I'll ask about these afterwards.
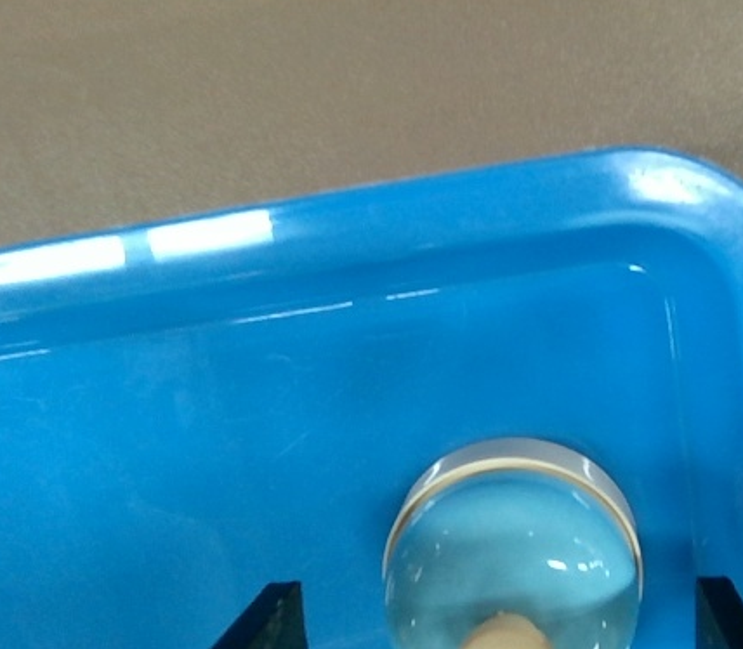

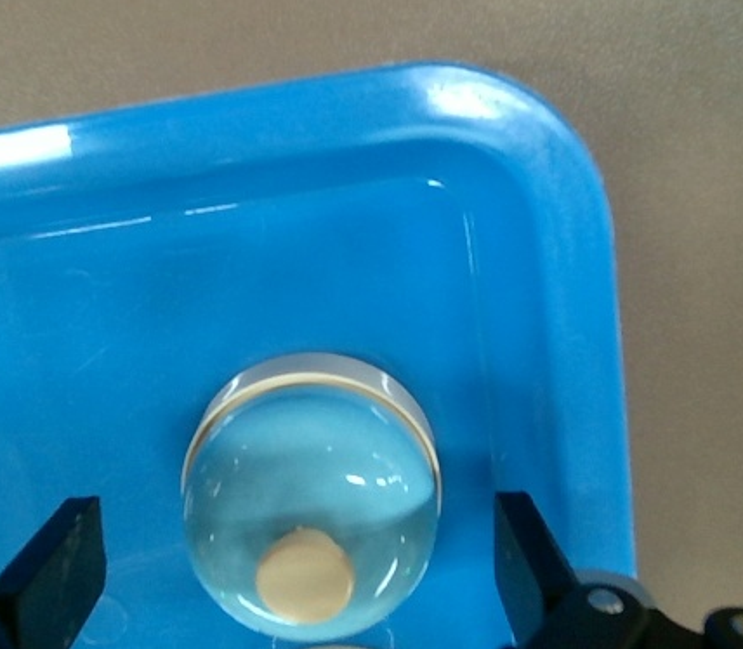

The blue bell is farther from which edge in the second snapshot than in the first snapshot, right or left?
right
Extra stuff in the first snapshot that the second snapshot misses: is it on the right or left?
left
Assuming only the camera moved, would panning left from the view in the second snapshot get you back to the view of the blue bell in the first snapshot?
yes
